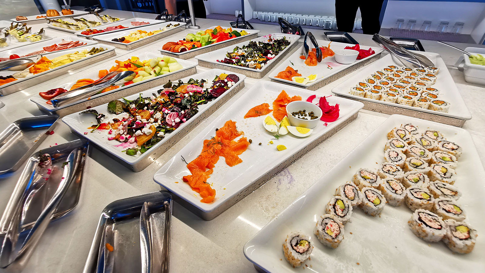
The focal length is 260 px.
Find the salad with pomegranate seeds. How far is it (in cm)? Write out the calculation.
Position in the image: (157, 112)
Edges: (85, 133), (237, 78)
Size in pixels = √((237 − 85)² + (133 − 78)²) = 162 px
Real size ≈ 37.6 cm
Distance from the camera = focal length × real size ÷ size in pixels = 260 × 37.6 ÷ 162 = 60.3 cm
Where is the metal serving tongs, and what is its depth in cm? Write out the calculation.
Position in the image: (92, 87)
Edges: (53, 104), (134, 72)
Size in pixels = √((134 − 53)² + (104 − 72)²) = 87 px
Real size ≈ 22.8 cm
Distance from the camera = focal length × real size ÷ size in pixels = 260 × 22.8 ÷ 87 = 68.1 cm
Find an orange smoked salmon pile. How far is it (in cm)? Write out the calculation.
Position in the image: (212, 158)
Edges: (193, 189), (235, 122)
Size in pixels = √((235 − 193)² + (189 − 122)²) = 79 px
Real size ≈ 15.2 cm
Distance from the camera = focal length × real size ÷ size in pixels = 260 × 15.2 ÷ 79 = 50.0 cm
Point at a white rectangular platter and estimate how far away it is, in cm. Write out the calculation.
Position in the image: (253, 155)
Edges: (173, 193), (349, 99)
Size in pixels = √((349 − 173)² + (193 − 99)²) = 200 px
Real size ≈ 38.0 cm
Distance from the camera = focal length × real size ÷ size in pixels = 260 × 38.0 ÷ 200 = 49.4 cm
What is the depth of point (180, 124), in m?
0.565
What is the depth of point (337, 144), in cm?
53.0
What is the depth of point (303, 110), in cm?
58.6
